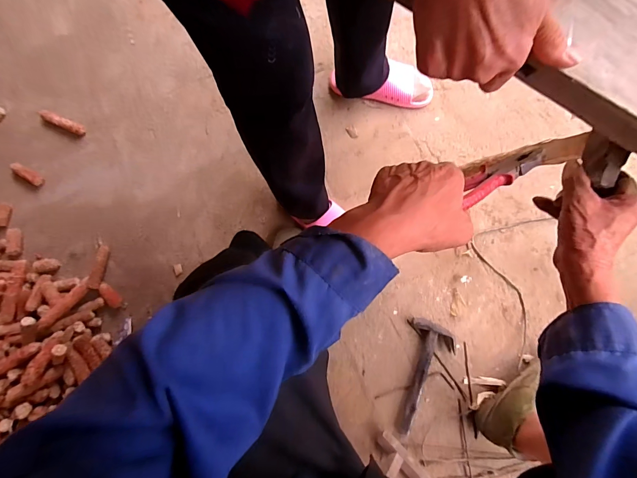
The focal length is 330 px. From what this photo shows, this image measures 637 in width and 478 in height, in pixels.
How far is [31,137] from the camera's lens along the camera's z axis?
0.878 metres

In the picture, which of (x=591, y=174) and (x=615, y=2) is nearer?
(x=615, y=2)

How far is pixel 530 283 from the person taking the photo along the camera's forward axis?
28.71 inches

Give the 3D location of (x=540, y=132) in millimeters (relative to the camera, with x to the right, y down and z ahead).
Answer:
(513, -245, 769)

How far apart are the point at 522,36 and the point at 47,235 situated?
1054 mm

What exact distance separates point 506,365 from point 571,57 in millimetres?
643

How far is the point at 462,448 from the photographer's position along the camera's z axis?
69.2 centimetres

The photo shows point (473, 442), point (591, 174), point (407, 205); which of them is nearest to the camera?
point (407, 205)

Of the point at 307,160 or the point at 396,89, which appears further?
the point at 396,89

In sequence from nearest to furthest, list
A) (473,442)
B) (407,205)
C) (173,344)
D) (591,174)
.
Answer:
(173,344), (407,205), (591,174), (473,442)

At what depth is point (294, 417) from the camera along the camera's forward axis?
36.2 cm

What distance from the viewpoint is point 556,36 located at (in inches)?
9.85

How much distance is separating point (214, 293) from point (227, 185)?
2.064 ft

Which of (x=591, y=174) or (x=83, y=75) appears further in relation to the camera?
(x=83, y=75)

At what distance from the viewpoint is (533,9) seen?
232 mm

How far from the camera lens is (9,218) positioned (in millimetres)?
859

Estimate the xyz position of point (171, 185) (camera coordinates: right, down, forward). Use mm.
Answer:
(-376, -138, 855)

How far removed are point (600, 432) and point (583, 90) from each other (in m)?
0.291

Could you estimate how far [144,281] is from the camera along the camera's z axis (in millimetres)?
819

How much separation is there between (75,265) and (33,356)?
0.725 ft

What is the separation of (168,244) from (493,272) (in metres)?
0.781

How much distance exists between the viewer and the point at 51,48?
0.905 m

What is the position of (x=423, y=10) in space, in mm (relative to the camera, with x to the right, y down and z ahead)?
(76, -165, 241)
